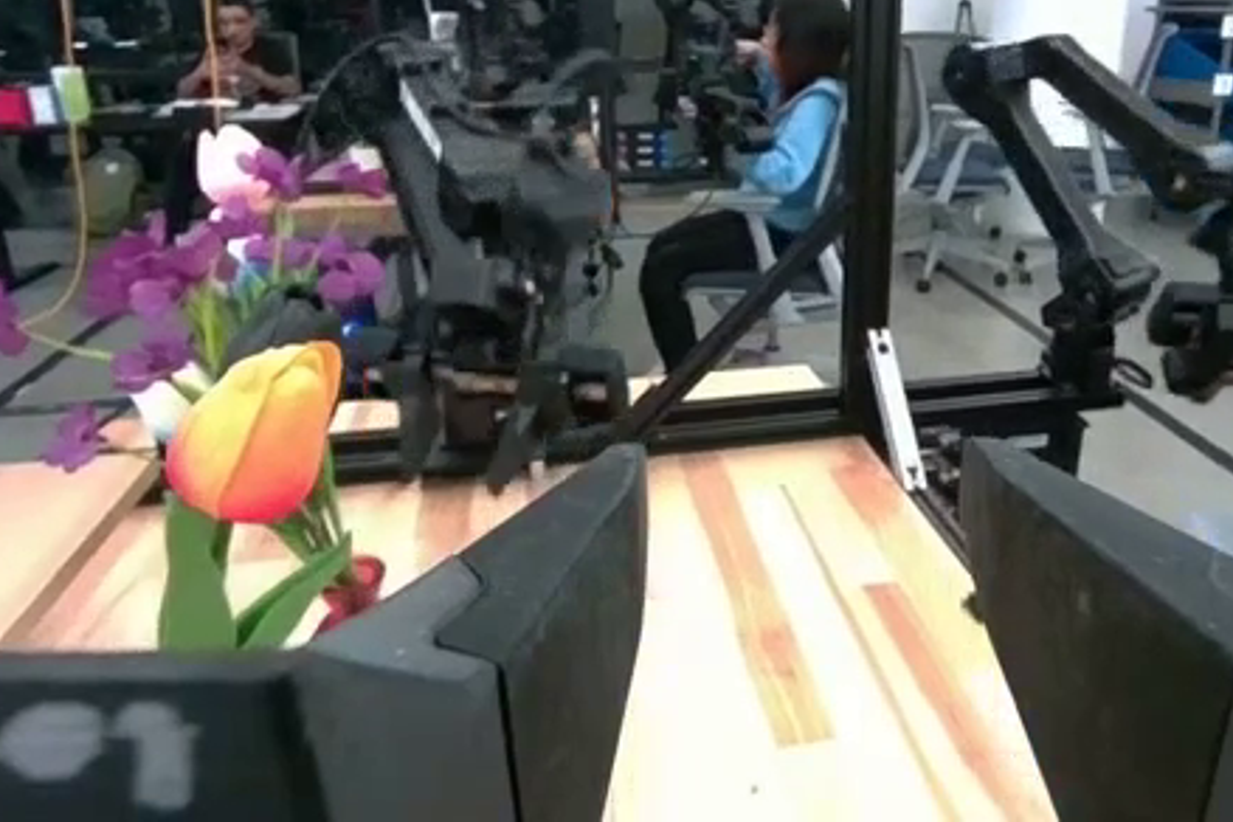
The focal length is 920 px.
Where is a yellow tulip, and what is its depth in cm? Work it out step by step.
Position in the image: (251, 440)
Edges: (232, 519), (267, 351)
Size in pixels = √((267 − 232)² + (519 − 351)²) = 172 px
Real size ≈ 4.0 cm
Distance = focal length × real size ÷ size in pixels = 920 × 4.0 ÷ 172 = 21.4 cm
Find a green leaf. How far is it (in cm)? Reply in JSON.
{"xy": [195, 598], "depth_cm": 23.8}
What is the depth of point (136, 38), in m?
4.067
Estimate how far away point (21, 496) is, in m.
0.488
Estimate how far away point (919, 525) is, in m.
0.730
